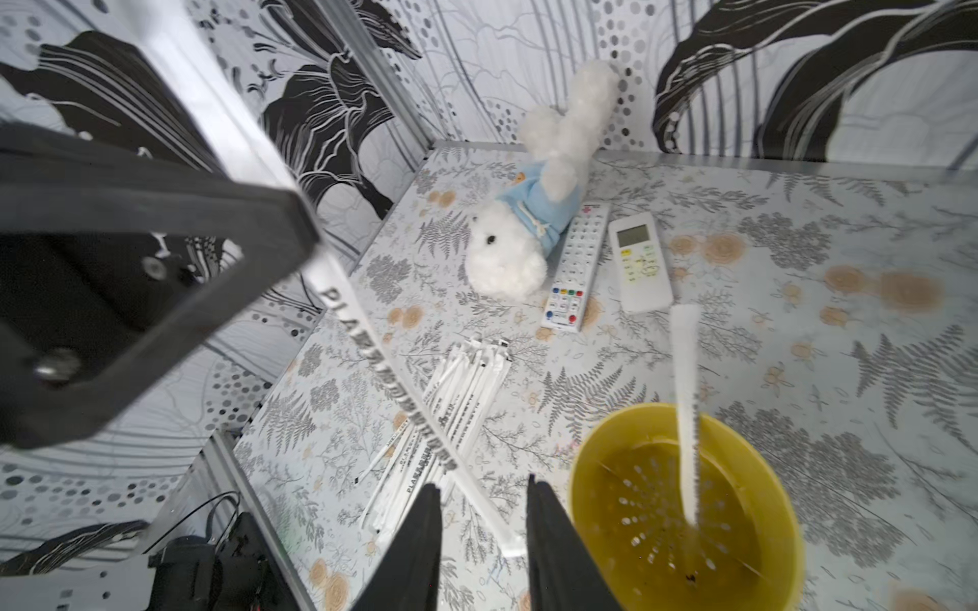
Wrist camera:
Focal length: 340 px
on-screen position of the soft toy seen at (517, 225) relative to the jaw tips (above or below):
Above
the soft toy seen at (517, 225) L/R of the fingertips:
Right
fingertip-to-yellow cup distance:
19.4 cm
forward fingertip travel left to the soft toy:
36.3 cm
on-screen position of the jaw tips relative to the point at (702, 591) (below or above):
Above
